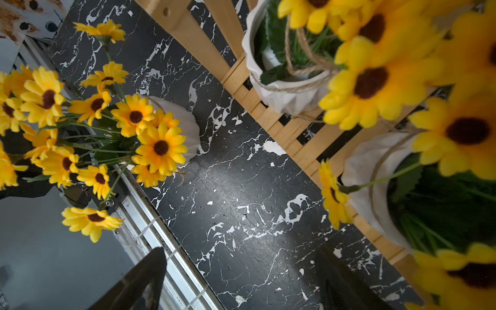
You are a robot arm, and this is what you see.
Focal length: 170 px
Q1. how far ahead of the gripper tips is the white pot at 293,102 along its axis
Use centimeters.
A1. 9.8

Q2. Side of the white pot at 293,102 with respect to the end effector: left or right?
A2. right

Q3. Where is the white pot at 293,102 vertically relative to where my hand is pointing, in the wrist camera image? Use centimeters. Positive means down.
A3. -5.9

